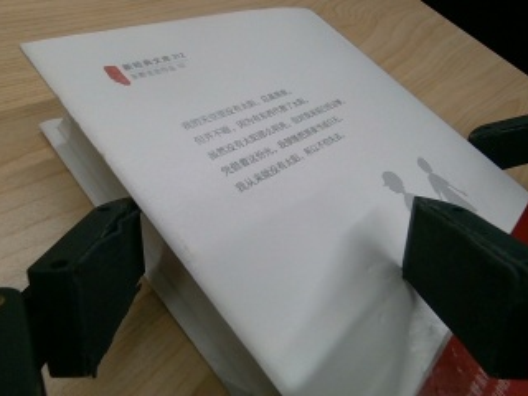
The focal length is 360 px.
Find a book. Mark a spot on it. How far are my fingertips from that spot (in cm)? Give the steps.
Where the fingertips would meet: at (271, 220), depth: about 11.2 cm
Book: at (238, 121), depth: about 10.7 cm
Ahead = object depth - fingertip depth = 10.7 - 11.2 = -0.5 cm
Right of the fingertips: about -1.0 cm
Down from the fingertips: about -3.0 cm
Distance = sqrt(ahead^2 + right^2 + down^2) = sqrt((-0.5)^2 + (-1.0)^2 + (-3.0)^2) = 3.2 cm
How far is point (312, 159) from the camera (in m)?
0.108
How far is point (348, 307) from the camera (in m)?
0.084
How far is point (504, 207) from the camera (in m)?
0.136
